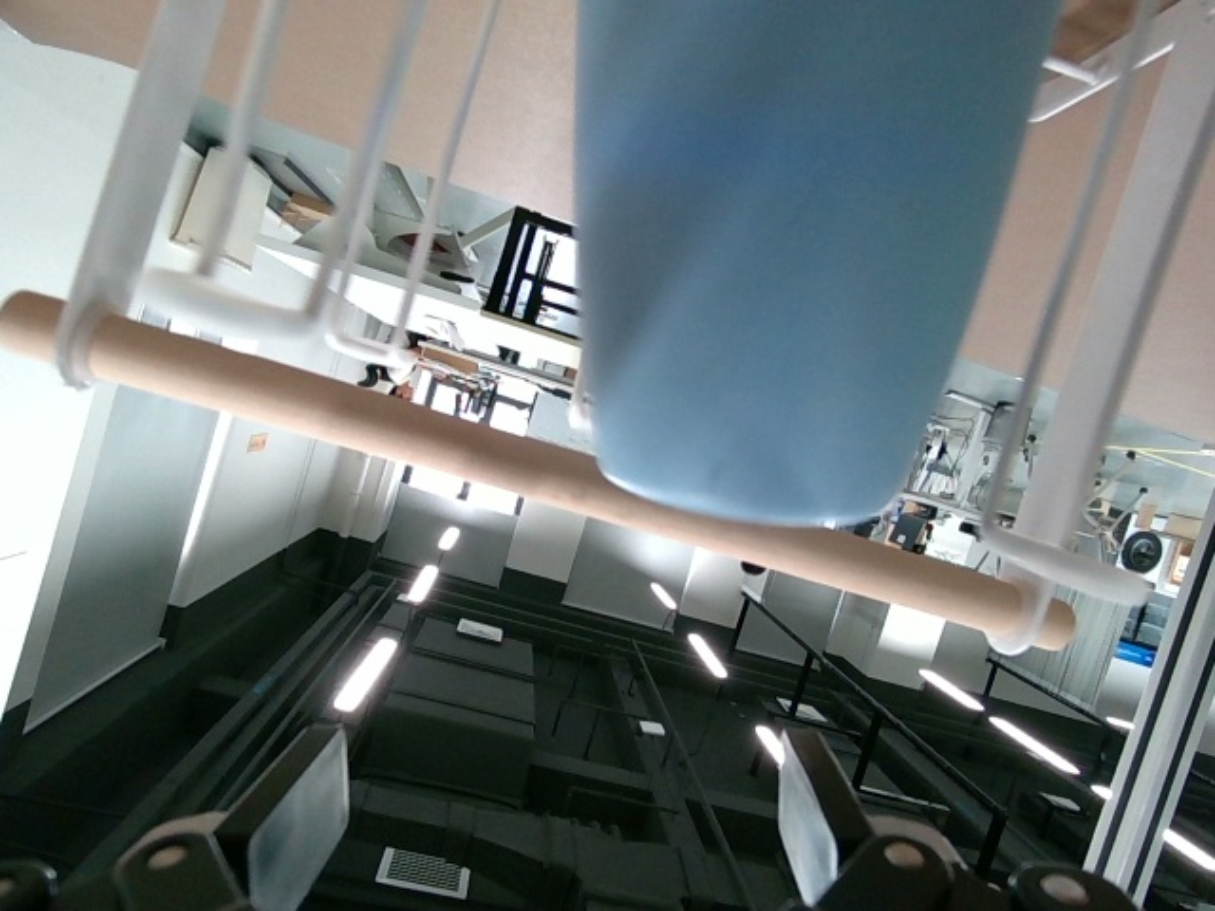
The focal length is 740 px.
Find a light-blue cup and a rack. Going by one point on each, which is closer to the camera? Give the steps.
Light-blue cup: at (798, 249), depth: about 10.3 cm
Rack: at (164, 171), depth: about 15.7 cm
Comparison: 10.3 < 15.7
Closer to the camera: light-blue cup
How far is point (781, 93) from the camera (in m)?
0.10
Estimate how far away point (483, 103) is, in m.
0.40
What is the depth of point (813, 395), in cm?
11.1
